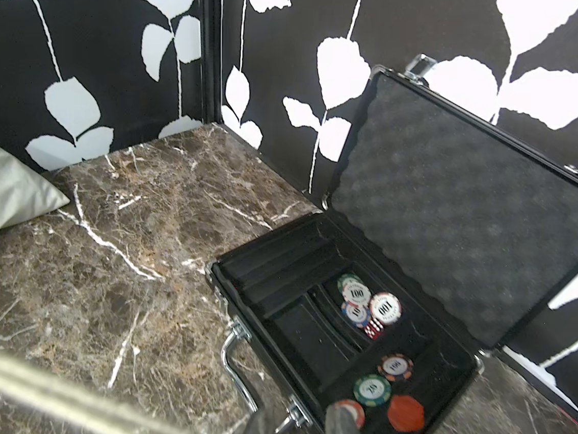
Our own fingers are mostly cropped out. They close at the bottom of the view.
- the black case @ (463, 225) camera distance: 39.8 centimeters
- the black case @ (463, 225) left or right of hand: right
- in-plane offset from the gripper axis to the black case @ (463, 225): right 19.0 centimeters, then down 8.8 centimeters
